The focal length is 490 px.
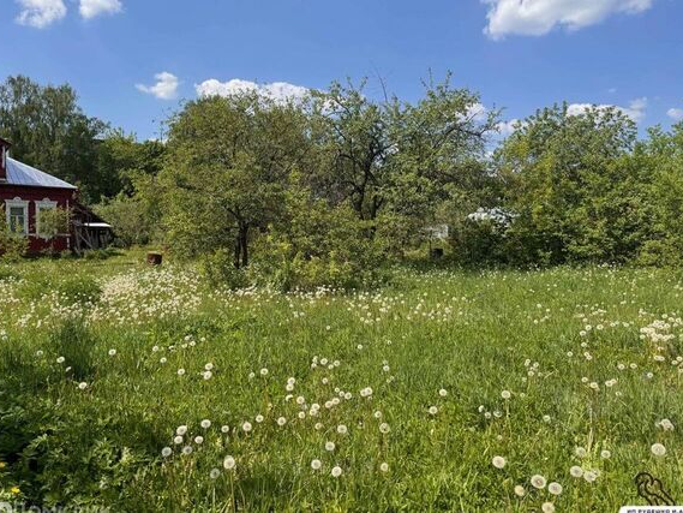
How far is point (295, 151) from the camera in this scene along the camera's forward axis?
17856 millimetres

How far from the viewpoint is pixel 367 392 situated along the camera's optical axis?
378cm

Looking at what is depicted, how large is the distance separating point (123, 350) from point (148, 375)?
2.84 feet

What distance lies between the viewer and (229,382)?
4.61 metres

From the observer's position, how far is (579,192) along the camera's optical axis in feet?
57.3

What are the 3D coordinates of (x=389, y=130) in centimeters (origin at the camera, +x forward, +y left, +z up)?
(1874, -182, 479)

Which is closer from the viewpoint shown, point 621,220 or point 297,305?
point 297,305

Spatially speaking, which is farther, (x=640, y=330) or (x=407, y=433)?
(x=640, y=330)

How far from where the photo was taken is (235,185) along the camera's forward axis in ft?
44.3

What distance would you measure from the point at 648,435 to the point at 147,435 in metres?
3.52

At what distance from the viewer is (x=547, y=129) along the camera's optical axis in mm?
23027

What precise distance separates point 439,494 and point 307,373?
226cm

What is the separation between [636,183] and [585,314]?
38.0ft

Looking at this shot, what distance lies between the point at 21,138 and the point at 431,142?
5109cm

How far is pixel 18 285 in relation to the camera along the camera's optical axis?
11449 mm

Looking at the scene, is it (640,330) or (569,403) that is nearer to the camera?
(569,403)

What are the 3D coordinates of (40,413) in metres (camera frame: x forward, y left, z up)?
(3.28, 2.04, -1.06)

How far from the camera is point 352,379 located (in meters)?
4.70

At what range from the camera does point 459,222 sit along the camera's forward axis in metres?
18.5

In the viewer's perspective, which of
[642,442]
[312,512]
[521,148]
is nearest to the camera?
[312,512]

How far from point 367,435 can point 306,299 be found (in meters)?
5.83

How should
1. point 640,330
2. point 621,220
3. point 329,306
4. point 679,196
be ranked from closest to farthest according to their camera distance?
point 640,330, point 329,306, point 679,196, point 621,220

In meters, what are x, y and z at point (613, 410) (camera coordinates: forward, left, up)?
(3.85, -2.10, -1.19)
